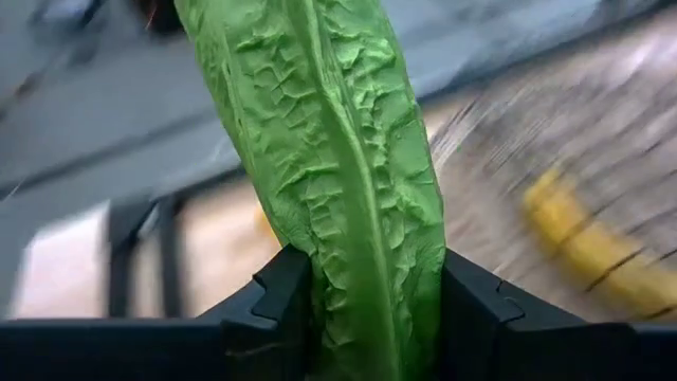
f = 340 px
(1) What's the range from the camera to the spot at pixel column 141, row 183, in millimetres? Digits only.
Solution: 1533
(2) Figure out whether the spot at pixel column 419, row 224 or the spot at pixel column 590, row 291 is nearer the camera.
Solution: spot at pixel column 419, row 224
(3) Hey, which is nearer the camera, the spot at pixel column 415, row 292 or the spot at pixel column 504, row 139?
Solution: spot at pixel column 415, row 292
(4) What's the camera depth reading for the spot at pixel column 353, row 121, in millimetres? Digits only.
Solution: 77
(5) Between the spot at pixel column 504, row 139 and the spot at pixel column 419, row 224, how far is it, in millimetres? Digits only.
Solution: 357
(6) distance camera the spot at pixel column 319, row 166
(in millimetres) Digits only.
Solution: 77
